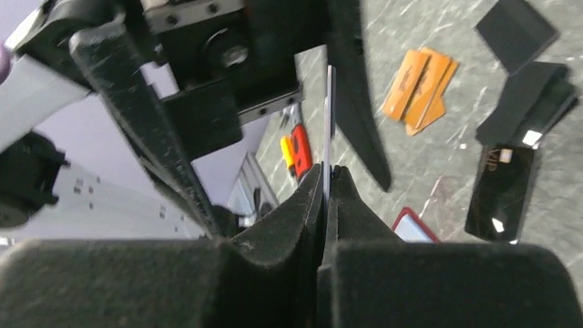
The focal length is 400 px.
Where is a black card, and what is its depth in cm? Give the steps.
Location: (508, 162)
Edges: (474, 186), (530, 199)
Span in the image = √((530 - 474)² + (199 - 186)²) = 57 px
Physical span ≈ 5.1 cm
Depth = focal length · physical span / span in the image = 400 · 5.1 / 57 = 35.8 cm
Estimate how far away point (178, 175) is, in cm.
18.6
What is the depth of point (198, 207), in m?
0.19
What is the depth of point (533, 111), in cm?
33.0
